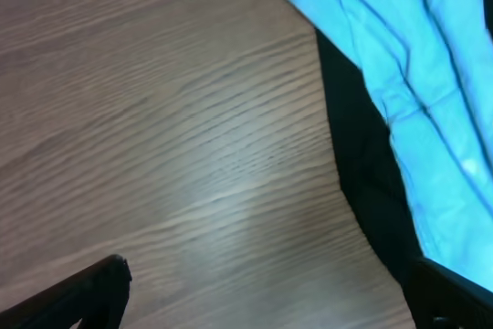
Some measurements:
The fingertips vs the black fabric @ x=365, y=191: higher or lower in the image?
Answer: The fingertips are lower in the image.
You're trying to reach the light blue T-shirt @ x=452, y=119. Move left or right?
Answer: Should be right.
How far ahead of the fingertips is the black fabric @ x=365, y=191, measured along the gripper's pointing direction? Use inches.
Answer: Approx. 6.9 in.
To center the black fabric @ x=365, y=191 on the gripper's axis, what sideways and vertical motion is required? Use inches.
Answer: It's 3.7 in right and 2.8 in down in the gripper's frame.
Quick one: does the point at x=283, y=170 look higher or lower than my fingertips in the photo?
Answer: In the photo, the point at x=283, y=170 appears higher than the fingertips.
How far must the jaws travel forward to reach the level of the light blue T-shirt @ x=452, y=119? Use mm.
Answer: Estimated 189 mm.
